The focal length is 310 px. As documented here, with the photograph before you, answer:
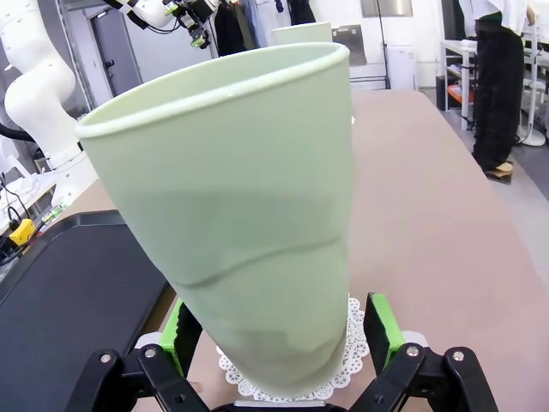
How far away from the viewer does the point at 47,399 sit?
0.498ft

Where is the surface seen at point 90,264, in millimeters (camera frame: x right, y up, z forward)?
(-194, -51, 278)

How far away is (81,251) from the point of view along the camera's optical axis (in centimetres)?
30.3

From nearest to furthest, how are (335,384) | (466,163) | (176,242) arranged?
(176,242) → (335,384) → (466,163)

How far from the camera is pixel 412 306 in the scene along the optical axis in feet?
0.596

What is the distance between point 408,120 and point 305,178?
17.18 inches

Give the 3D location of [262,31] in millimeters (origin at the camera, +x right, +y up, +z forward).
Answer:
(-186, 2125, 3180)

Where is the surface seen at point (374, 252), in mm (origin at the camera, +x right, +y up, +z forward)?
(73, -29, 229)

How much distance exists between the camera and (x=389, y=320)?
0.108 m

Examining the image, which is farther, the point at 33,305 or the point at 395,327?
the point at 33,305

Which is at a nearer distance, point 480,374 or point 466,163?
point 480,374

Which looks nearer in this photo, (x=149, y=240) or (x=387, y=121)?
(x=149, y=240)

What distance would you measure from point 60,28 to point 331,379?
3849mm

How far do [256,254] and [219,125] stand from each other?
31 mm

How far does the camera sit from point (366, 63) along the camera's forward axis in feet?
10.789

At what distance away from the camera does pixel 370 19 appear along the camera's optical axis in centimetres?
299.1

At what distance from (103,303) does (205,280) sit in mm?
210

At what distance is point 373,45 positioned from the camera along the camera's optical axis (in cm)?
315.8

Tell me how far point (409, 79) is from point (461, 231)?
351.7cm

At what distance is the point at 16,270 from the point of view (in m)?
0.290

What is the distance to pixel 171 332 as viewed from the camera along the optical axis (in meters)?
0.102

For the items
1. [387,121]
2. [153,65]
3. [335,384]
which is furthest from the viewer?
[153,65]

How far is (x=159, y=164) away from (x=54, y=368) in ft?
0.768
